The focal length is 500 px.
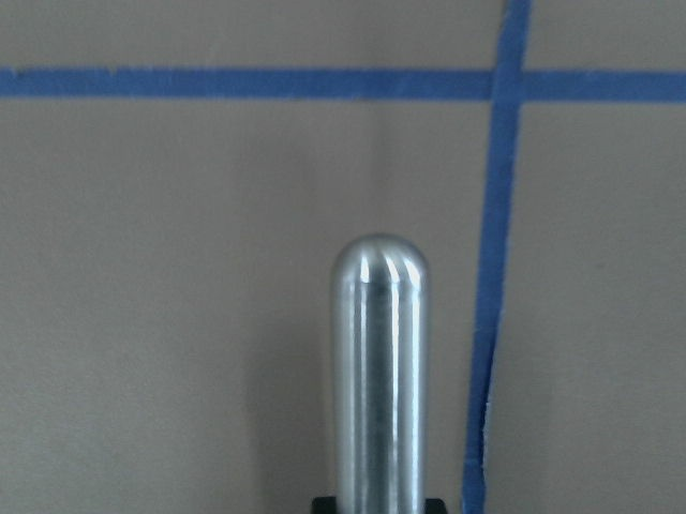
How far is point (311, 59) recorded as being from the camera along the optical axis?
6.49 inches

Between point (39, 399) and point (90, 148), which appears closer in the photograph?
point (90, 148)

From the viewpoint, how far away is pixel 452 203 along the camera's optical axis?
17.3cm

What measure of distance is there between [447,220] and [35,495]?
201mm

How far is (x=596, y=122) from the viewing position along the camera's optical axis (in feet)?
0.54

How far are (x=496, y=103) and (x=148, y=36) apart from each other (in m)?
0.12

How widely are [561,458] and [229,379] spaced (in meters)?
0.13

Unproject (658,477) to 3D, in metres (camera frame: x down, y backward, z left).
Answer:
(0.084, -0.190, -0.121)

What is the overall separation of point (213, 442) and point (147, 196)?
0.10 meters

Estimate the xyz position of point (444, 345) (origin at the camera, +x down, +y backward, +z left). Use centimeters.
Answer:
(3.1, -18.3, -3.7)

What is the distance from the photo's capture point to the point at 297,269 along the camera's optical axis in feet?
0.59

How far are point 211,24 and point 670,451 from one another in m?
0.23

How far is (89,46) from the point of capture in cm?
16.7

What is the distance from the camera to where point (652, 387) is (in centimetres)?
18.3

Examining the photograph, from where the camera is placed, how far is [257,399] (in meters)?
0.19

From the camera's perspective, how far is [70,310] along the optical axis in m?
0.19

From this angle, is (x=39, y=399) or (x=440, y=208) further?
(x=39, y=399)

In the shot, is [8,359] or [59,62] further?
[8,359]

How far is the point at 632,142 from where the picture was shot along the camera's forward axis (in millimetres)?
166

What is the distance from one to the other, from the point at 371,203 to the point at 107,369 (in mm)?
120

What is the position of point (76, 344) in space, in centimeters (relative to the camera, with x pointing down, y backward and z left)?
(3.2, -19.1, 10.2)
